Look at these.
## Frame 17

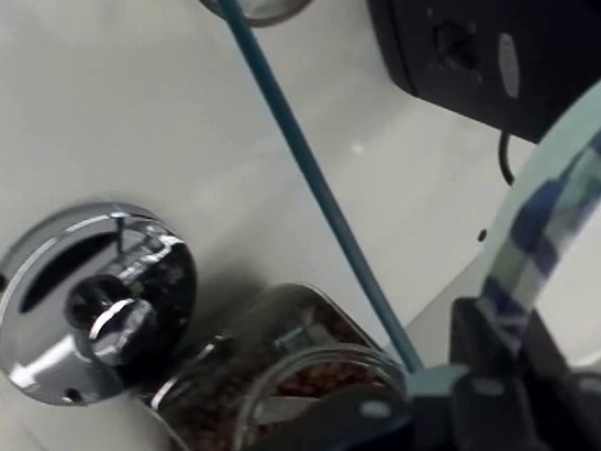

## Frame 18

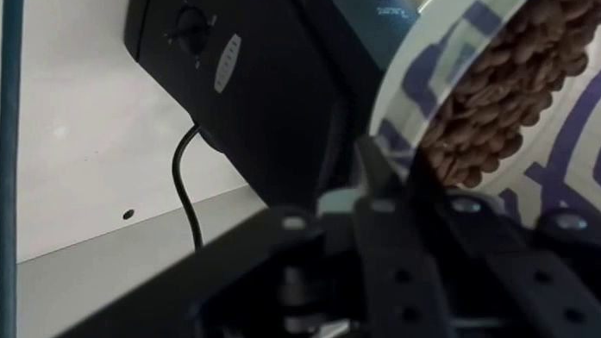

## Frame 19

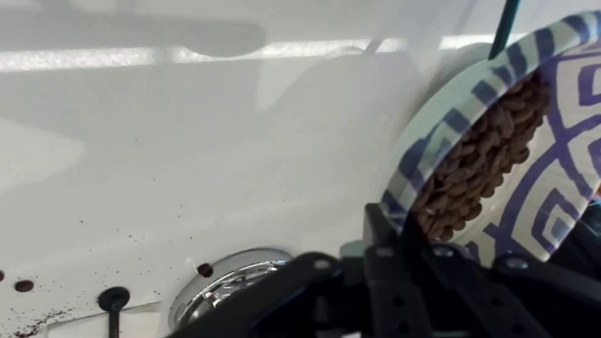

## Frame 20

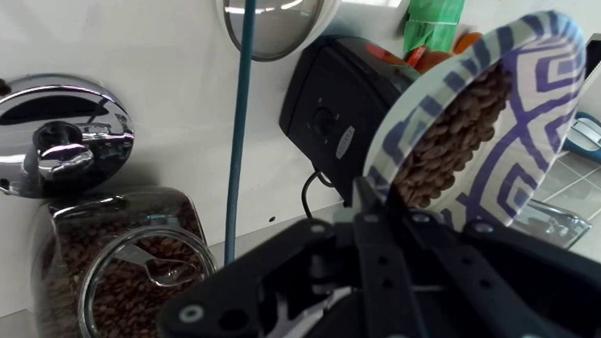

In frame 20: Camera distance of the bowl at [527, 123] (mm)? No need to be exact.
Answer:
197 millimetres.
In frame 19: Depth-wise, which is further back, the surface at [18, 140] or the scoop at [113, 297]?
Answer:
The scoop at [113, 297].
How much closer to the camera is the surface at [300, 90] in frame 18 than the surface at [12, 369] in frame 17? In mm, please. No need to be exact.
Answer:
88 millimetres.
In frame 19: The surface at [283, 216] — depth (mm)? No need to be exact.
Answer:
365 millimetres.
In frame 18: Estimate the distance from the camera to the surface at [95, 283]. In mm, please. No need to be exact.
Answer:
599 millimetres.
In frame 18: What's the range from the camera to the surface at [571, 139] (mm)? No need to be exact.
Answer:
221 millimetres.
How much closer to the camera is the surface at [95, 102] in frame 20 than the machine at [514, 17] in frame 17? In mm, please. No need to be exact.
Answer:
94 millimetres.
